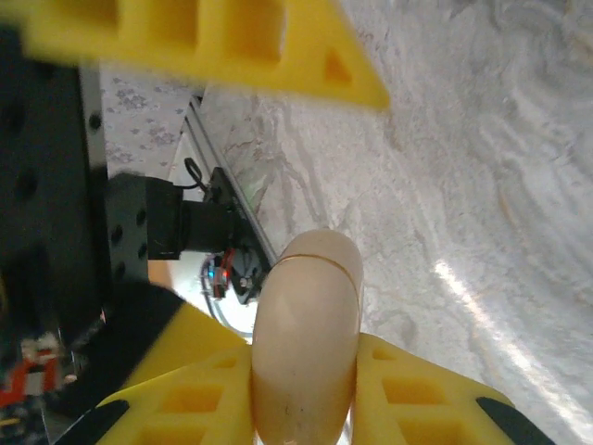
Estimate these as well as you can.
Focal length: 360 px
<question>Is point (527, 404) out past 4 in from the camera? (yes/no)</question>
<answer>Yes.</answer>
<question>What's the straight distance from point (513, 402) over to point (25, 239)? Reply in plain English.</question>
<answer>Just about 8.8 in.</answer>
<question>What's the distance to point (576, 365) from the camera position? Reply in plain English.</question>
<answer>That's 6.5 in.</answer>
